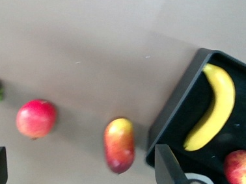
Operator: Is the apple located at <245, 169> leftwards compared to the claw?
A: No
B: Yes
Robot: A: No
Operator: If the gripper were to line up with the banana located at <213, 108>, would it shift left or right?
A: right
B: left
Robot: A: right
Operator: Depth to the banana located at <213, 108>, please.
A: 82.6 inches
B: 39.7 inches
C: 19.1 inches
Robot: C: 19.1 inches
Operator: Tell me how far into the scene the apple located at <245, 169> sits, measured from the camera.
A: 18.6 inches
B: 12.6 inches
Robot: A: 18.6 inches
